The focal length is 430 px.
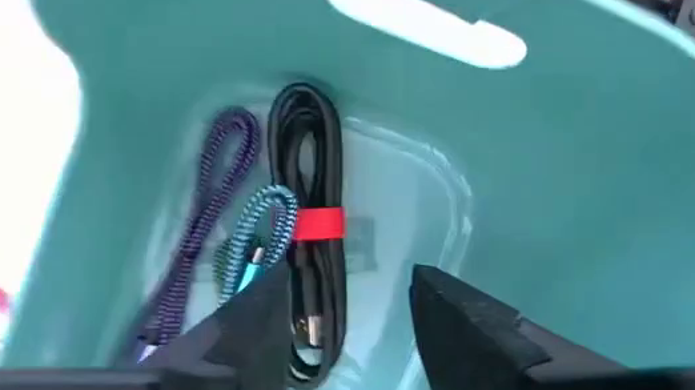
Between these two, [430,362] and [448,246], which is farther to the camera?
[448,246]

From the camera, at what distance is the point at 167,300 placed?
20.1cm

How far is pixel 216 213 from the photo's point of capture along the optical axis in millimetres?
208

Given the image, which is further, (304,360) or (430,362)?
(304,360)

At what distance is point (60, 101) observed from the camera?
0.201m

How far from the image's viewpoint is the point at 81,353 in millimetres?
177

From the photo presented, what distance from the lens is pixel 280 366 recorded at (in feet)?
0.287

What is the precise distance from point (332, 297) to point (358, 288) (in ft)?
0.081

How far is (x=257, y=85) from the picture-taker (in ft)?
0.667

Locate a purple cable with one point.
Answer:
[205, 214]

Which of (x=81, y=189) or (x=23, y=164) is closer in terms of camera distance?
(x=81, y=189)

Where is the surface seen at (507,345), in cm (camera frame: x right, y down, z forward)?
(2.4, 2.3, 6.7)

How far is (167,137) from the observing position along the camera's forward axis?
193 mm

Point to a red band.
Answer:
(320,224)

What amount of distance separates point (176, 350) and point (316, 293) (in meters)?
0.139

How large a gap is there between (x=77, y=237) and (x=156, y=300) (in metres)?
0.067

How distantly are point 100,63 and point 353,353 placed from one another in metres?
0.172

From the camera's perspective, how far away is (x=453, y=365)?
8.4 cm

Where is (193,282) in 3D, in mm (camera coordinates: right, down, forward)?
(-76, 43, 207)
